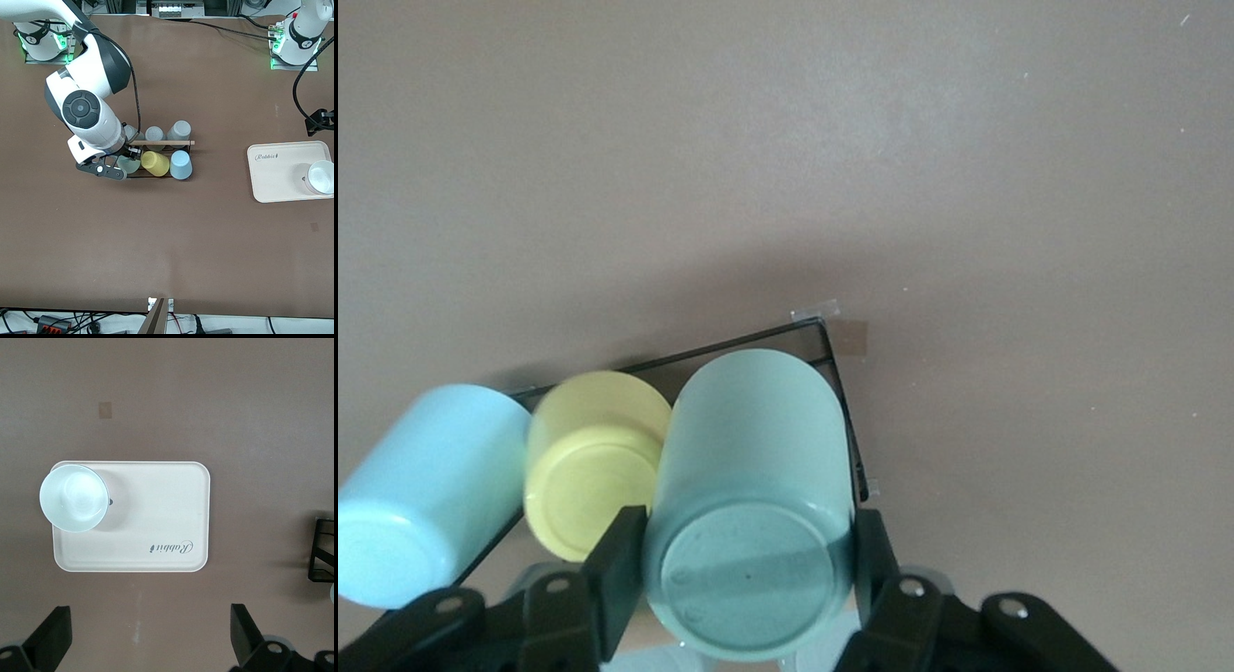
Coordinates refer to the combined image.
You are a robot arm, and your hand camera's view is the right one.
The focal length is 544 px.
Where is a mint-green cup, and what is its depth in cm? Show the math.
Position in the image: (747, 511)
Opposite edges: (653, 502), (853, 508)
Size in the image = √((853 - 653)² + (508 - 502)²) = 200 px
Physical size ≈ 5.4 cm
Distance = focal length · physical size / size in the image = 544 · 5.4 / 200 = 14.7 cm
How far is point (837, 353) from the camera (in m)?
0.353
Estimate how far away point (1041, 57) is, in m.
0.303
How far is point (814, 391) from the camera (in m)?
0.190
